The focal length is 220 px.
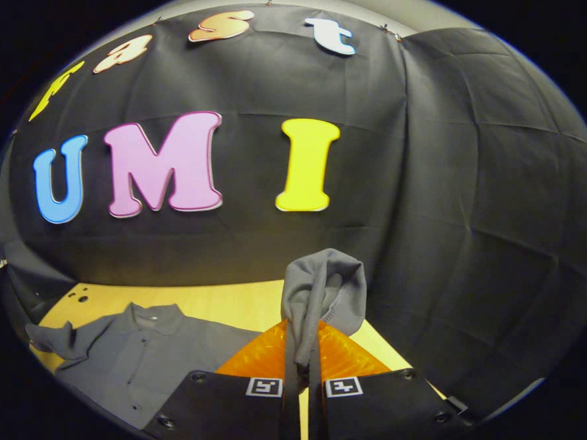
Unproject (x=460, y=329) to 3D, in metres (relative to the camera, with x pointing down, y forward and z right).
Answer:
(0.380, 0.418, 0.527)

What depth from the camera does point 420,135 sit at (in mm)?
572

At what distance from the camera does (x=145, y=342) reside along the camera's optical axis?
0.346 meters

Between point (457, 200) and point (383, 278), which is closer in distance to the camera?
point (457, 200)

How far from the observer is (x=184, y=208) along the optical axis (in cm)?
53.5

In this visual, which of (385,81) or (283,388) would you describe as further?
(385,81)

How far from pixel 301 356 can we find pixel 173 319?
553 millimetres

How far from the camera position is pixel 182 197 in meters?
0.522

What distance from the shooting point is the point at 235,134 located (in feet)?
1.669

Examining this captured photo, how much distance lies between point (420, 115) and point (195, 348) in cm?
102.0

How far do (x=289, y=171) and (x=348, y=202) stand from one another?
0.749ft

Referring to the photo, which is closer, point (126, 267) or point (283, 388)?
point (283, 388)

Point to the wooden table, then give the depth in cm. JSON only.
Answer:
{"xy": [217, 301], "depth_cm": 58.1}

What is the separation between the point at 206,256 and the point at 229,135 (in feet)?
1.354

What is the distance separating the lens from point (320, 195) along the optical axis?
0.636 metres

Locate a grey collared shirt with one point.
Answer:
(138, 360)

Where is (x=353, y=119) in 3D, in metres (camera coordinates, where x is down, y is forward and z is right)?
(-0.362, 0.579, 0.184)

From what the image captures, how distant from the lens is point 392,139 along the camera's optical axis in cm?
63.6

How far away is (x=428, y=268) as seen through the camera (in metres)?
0.566
